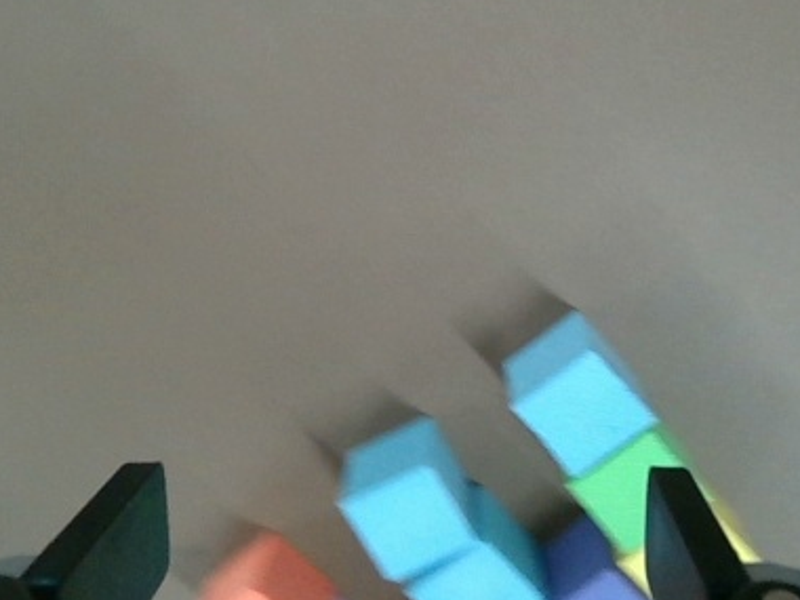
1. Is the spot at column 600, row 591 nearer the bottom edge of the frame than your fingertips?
yes
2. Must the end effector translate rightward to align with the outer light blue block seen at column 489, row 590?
yes
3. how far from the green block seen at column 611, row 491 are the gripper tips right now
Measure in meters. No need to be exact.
0.35 meters
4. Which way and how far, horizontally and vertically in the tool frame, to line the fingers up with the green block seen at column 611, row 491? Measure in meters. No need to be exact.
right: 0.10 meters; down: 0.13 meters
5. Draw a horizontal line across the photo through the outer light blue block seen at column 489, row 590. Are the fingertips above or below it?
above
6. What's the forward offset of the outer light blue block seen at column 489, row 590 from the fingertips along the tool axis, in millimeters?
319 millimeters
